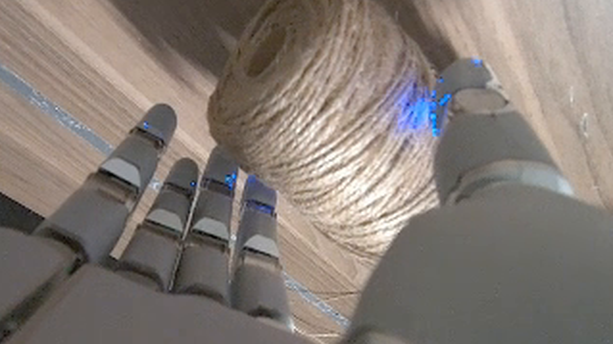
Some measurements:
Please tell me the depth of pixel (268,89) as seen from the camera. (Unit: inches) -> 4.8 in.
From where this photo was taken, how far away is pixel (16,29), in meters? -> 0.213 m.
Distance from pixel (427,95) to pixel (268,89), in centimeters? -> 5.1 cm.
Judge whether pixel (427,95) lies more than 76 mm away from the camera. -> Yep.
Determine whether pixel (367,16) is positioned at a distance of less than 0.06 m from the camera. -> Nope.
